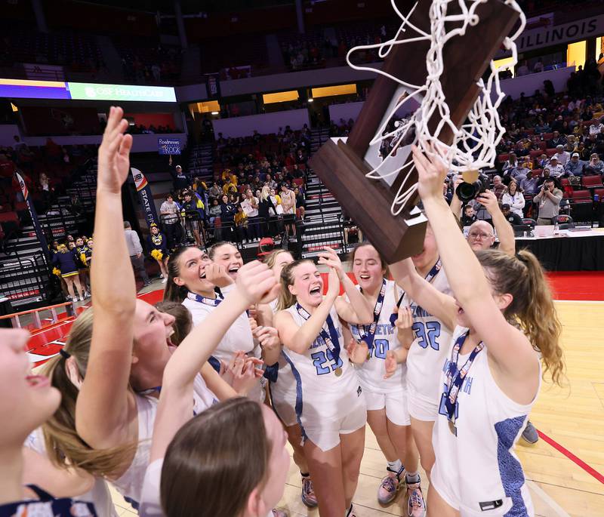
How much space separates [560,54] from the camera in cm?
1770

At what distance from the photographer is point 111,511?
1.22 metres

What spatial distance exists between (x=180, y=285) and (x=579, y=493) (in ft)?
9.79

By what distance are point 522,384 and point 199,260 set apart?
76.9 inches

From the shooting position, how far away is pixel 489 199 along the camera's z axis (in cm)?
227

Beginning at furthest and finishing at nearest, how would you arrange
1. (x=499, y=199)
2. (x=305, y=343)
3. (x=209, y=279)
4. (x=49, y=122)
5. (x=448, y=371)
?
(x=49, y=122) > (x=499, y=199) > (x=209, y=279) > (x=305, y=343) > (x=448, y=371)

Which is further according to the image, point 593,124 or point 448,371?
point 593,124

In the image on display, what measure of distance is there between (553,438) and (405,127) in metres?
3.11

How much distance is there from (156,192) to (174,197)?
3890 mm

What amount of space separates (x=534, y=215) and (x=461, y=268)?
29.3 ft

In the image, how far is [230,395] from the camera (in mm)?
1567

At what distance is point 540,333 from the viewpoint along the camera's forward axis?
1581 mm

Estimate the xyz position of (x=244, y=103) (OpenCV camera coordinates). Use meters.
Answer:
(-3.39, -9.12, 21.89)

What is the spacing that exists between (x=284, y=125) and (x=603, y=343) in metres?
17.0

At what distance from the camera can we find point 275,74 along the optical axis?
728 inches

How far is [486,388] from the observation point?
138 centimetres

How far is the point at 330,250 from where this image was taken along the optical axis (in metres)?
2.26

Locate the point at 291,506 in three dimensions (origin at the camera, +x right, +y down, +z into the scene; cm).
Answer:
(-8, 177, 266)

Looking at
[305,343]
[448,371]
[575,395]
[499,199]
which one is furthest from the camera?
[499,199]

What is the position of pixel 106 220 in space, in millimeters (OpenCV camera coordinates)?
(-511, -99, 978)

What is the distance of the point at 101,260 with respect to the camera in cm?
96

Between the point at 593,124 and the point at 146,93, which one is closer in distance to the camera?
the point at 593,124

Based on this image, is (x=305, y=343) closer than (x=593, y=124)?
Yes
